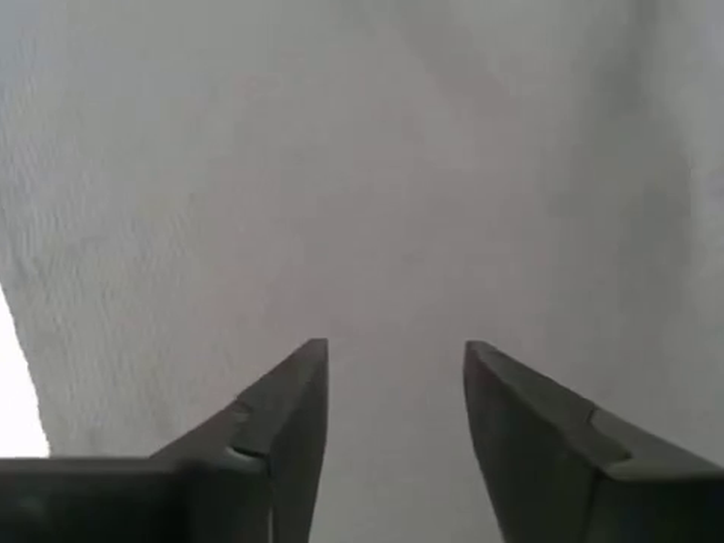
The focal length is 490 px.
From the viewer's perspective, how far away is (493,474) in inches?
3.54

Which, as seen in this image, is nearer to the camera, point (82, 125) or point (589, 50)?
point (589, 50)

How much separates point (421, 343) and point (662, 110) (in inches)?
3.75

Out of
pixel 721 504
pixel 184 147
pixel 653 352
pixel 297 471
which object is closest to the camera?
pixel 721 504

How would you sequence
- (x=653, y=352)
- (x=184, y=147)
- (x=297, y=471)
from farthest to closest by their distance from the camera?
(x=184, y=147) → (x=653, y=352) → (x=297, y=471)

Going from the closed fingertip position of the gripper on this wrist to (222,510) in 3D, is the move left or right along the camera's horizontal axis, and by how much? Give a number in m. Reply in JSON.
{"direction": "left", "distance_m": 0.021}

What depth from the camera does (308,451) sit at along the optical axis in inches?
3.05

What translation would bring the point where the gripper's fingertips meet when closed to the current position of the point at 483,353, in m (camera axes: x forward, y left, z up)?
(-0.012, -0.015, 0.003)

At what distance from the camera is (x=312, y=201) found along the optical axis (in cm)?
16.0

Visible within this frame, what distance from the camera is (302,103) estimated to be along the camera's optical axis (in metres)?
0.162

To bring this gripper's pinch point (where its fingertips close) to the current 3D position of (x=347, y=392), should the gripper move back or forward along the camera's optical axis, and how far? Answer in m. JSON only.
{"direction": "forward", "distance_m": 0.044}

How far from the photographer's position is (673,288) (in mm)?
134

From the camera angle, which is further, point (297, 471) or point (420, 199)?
point (420, 199)

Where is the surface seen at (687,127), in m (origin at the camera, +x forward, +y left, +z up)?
(0.136, -0.090, 0.040)

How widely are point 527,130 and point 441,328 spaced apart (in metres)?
0.064

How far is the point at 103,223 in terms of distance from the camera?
0.177m

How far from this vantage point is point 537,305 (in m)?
0.142

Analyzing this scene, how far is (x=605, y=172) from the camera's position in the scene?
0.140 metres

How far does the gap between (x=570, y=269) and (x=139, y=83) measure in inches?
6.37

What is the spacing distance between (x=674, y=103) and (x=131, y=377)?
19.3 cm

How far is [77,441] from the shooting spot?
175 millimetres

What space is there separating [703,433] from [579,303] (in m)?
0.046

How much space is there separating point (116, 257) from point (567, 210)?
0.153m

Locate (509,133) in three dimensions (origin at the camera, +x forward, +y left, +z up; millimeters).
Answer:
(147, -44, 41)

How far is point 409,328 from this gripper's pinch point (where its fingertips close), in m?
0.041

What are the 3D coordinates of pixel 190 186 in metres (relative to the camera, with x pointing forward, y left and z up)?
(0.170, 0.060, 0.030)
